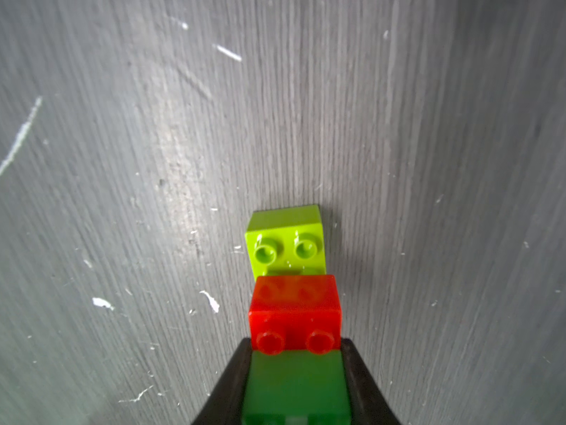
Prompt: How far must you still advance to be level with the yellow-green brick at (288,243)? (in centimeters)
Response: Estimated 1.8 centimeters.

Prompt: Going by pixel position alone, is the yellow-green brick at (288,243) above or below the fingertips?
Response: In the picture, the yellow-green brick at (288,243) is above the fingertips.

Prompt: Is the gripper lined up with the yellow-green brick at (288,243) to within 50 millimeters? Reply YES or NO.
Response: YES.

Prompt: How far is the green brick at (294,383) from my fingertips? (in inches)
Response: Around 0.9 inches to the green brick at (294,383).

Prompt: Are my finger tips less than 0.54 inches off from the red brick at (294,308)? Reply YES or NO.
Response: NO.

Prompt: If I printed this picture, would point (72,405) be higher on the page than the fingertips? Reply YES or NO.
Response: NO.

